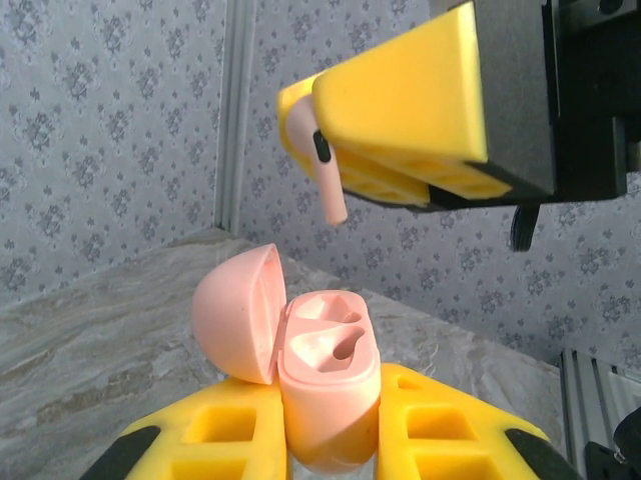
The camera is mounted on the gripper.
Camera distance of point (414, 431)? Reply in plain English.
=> Approximately 0.070 m.
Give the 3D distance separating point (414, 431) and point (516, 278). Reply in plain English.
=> Approximately 0.682 m.
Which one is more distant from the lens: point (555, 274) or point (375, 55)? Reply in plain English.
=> I think point (555, 274).
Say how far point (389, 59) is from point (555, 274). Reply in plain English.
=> Estimated: 0.674 m.
